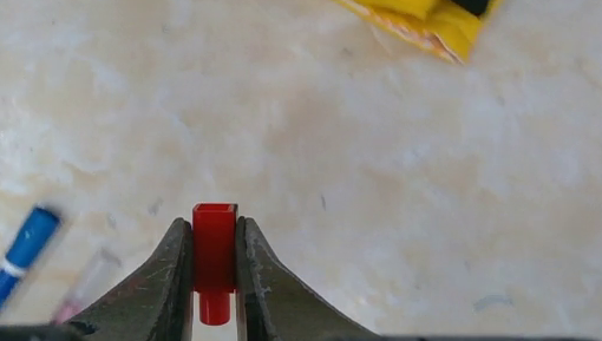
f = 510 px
How far away does pixel column 571, row 321 sit from the point where this was shot?

approximately 29.4 cm

Depth of pixel column 495, row 276 from the viewer?

approximately 29.0 cm

Please give distance of pixel column 189, row 30 from pixel column 495, row 276.

approximately 21.3 cm

Taking depth into account, what's the distance between pixel column 571, row 321 and pixel column 112, row 171?

approximately 26.0 cm

If you measured straight from pixel column 161, row 103 to pixel column 138, row 26 with a ruler, what would you get?

approximately 4.5 cm

